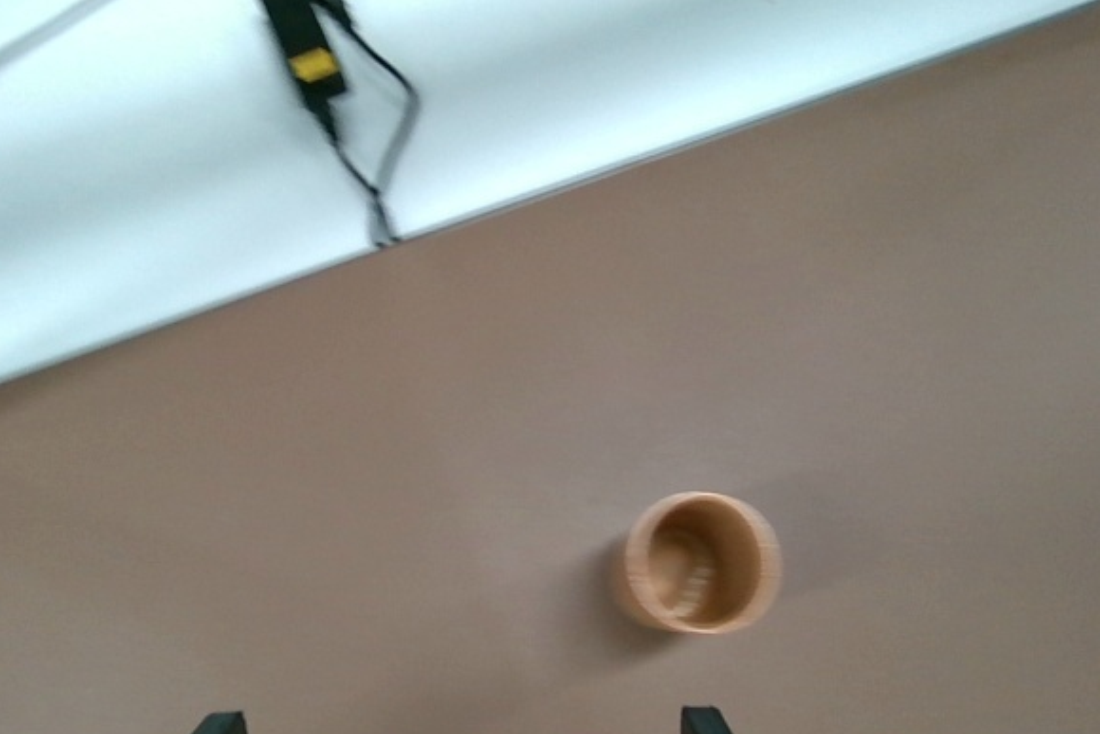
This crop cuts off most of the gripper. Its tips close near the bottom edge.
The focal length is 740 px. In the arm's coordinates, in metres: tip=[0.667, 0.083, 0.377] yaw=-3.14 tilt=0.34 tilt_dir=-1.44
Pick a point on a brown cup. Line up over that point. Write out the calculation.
Brown cup: at (696, 569)
Where the gripper would land: (521, 651)
Gap right in the picture ≈ 0.128 m
Gap up in the picture ≈ 0.056 m
Picture right, in the arm's axes = (cos(yaw), sin(yaw)) = (cos(-3.14), sin(-3.14)) = (-1.000, -0.002)
Picture up, in the arm's axes = (-sin(yaw), cos(yaw)) = (0.002, -1.000)
Move = gap right × picture right + gap up × picture up = 0.128 × (-1.000, -0.002) + 0.056 × (0.002, -1.000) = (-0.128, -0.056) m
New position = tip + move = (0.667, 0.083) + (-0.128, -0.056) = (0.539, 0.027) m
Distance to move = √((-0.128)² + (-0.056)²) = 0.140 m
Lined up to begin with (within 0.02 m)? 0.140 ≥ 0.02, so no
